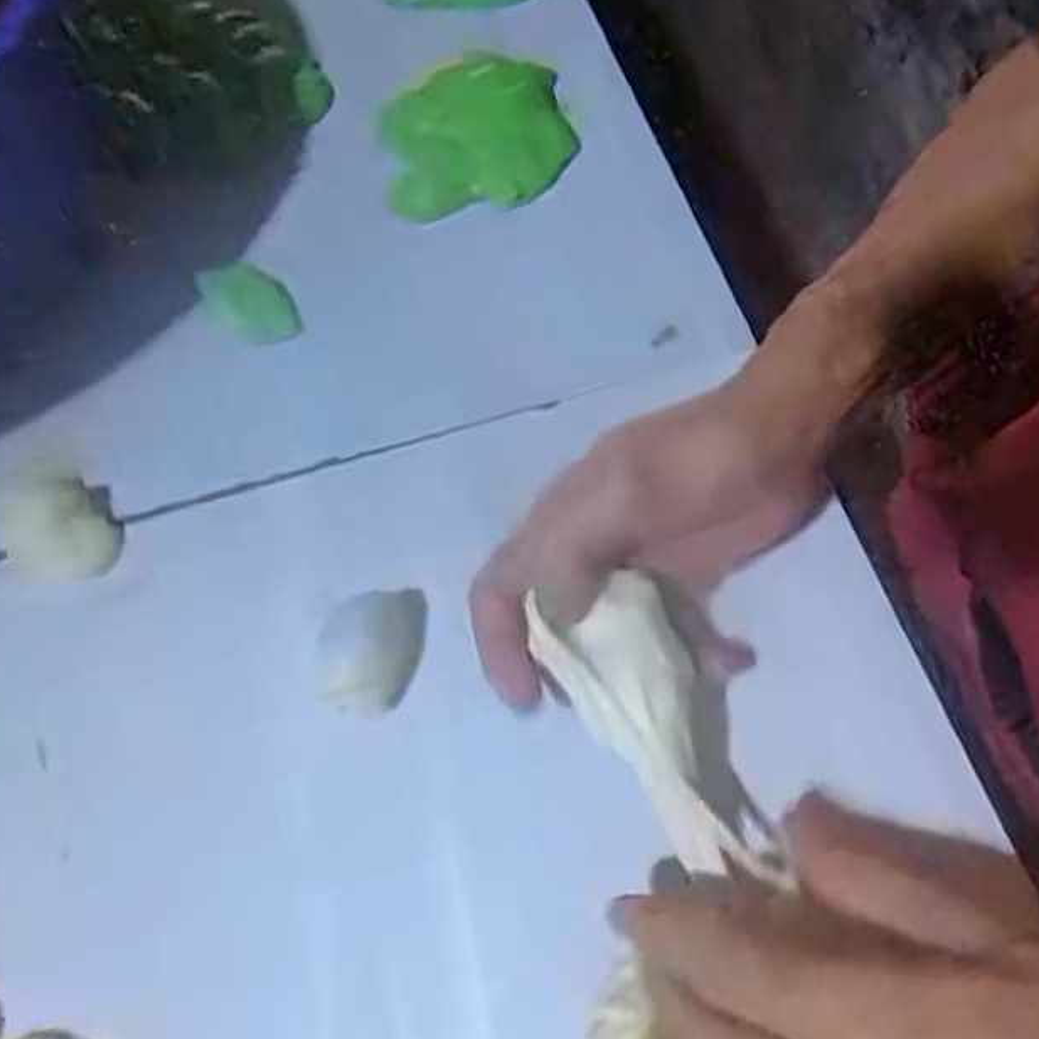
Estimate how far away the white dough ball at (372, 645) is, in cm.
37.4
